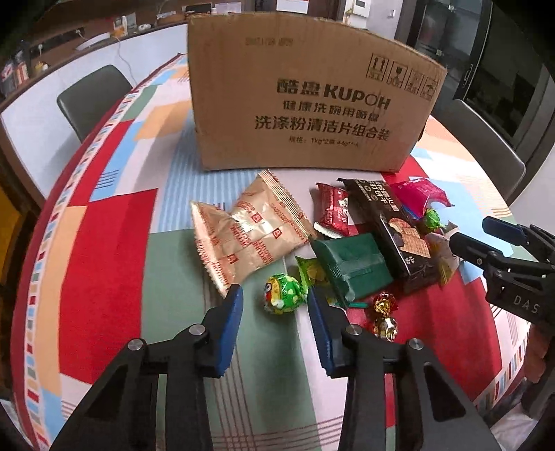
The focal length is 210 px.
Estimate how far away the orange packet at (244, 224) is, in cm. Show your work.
Actual size ≈ 7.6 cm
Edge pixels: (199, 254), (290, 195)
Size in pixels = √((290 − 199)² + (254 − 195)²) = 108 px
Depth = focal length × actual size ÷ size in pixels = 210 × 7.6 ÷ 108 = 14.8 cm
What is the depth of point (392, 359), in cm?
6.3
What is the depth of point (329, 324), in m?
0.08
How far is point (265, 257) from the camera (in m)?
0.14
